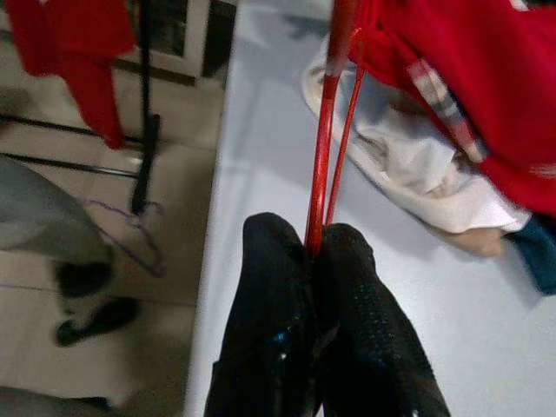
If I'm looking through this camera, how far away is the spot at pixel [115, 205]? Measure in cm. Roughly is fine. Answer: 103 centimetres from the camera.
What's the camera's distance to the spot at pixel [151, 193]? Measure in cm. Roughly is fine. Answer: Roughly 108 centimetres.
Give the depth of the spot at pixel [392, 89] relative to the camera. Measure in cm. Roughly is fine. Answer: Close to 33 centimetres.
